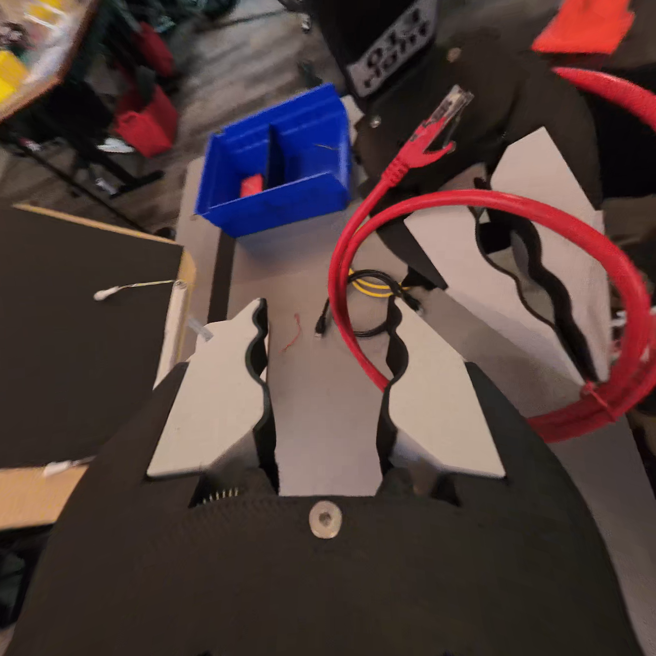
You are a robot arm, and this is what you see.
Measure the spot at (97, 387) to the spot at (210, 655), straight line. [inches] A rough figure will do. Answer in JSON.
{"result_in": 15}
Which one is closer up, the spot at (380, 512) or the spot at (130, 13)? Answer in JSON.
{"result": "spot at (380, 512)"}
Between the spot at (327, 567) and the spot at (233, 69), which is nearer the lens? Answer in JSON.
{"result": "spot at (327, 567)"}
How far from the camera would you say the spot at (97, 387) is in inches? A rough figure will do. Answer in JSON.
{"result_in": 12}
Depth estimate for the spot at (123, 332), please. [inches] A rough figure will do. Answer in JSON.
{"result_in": 13}
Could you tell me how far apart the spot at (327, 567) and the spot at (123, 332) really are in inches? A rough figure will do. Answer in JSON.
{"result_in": 15}
